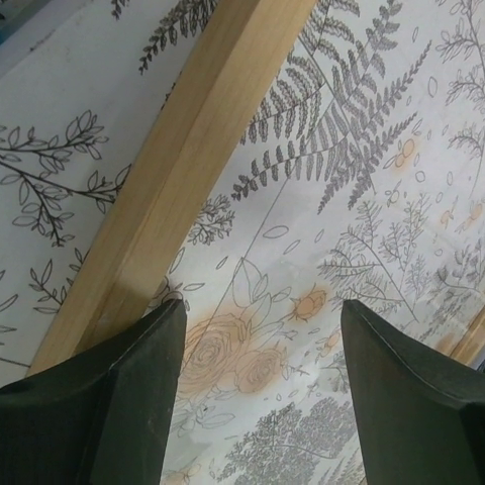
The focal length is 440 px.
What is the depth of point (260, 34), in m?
0.11
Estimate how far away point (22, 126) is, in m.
0.09
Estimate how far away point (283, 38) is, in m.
0.12
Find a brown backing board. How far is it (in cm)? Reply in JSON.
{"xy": [254, 27], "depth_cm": 11.0}
